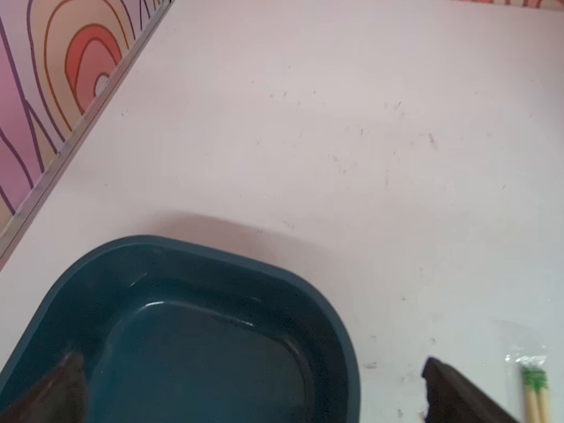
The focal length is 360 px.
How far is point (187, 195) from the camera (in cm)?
29.3
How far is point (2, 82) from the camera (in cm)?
30.9
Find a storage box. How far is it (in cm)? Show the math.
Location: (343, 344)
Edge pixels: (1, 371), (358, 371)
Size in the image = 358 - 1 = 357 px
Real size ≈ 16.4 cm
Distance = focal length * real size / size in the image = 360 * 16.4 / 357 = 16.5 cm
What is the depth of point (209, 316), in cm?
24.0
